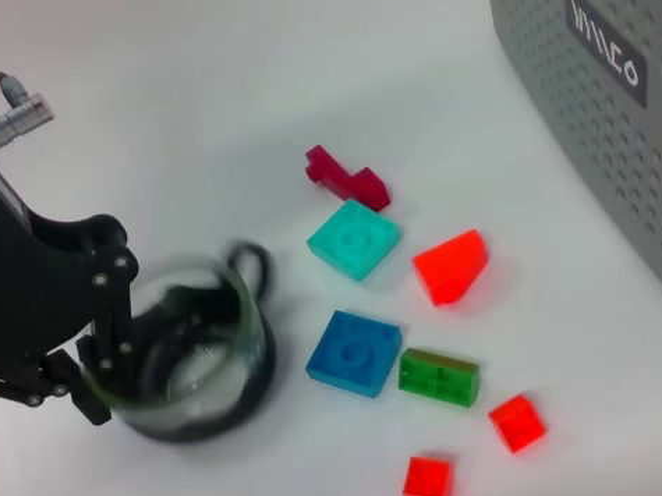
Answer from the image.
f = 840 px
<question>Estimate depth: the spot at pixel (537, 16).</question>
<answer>36 centimetres</answer>
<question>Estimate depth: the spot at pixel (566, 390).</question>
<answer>33 centimetres</answer>
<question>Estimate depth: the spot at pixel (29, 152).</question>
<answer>51 centimetres</answer>
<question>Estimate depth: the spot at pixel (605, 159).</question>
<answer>34 centimetres</answer>
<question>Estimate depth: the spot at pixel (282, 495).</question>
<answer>34 centimetres</answer>
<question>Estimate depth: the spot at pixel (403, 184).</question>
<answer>42 centimetres</answer>
